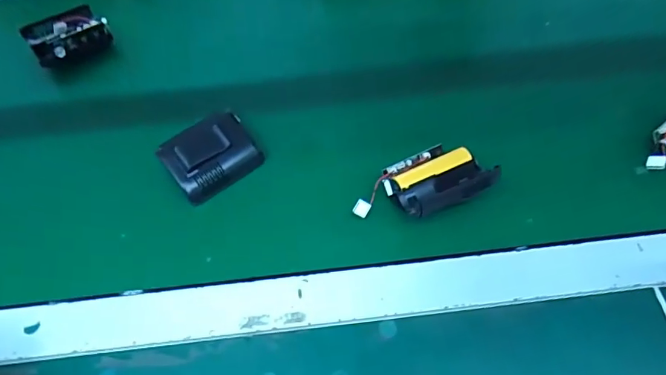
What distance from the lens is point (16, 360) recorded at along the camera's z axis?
0.341 m

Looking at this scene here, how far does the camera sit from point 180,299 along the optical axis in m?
0.371

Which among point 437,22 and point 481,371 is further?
point 437,22

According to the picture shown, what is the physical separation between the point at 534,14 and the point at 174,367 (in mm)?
955

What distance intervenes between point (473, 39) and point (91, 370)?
966 millimetres

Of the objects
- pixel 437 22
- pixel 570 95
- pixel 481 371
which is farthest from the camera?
pixel 437 22

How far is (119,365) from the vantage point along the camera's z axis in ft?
1.143

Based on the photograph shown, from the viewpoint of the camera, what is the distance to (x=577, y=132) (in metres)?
0.951

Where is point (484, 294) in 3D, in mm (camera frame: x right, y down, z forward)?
(118, 83, 365)

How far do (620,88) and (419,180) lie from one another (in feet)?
2.318

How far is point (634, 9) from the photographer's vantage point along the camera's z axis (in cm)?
84.0

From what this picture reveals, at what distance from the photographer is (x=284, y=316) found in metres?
0.361

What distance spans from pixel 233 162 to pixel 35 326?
0.663 feet

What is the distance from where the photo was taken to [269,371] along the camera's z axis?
34.3 cm

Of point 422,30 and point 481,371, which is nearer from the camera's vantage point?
point 481,371

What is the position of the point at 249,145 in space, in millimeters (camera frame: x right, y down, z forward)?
(-77, -39, 431)

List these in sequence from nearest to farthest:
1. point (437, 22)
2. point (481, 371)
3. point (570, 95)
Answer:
point (481, 371), point (570, 95), point (437, 22)

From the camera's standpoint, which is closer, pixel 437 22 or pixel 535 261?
pixel 535 261

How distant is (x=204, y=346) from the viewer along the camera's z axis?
35.4 centimetres

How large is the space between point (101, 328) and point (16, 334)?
0.214ft

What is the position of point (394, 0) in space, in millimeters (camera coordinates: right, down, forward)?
(139, -419, 1049)

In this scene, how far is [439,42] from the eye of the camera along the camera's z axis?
3.473 feet

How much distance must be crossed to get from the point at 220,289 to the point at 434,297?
0.555ft
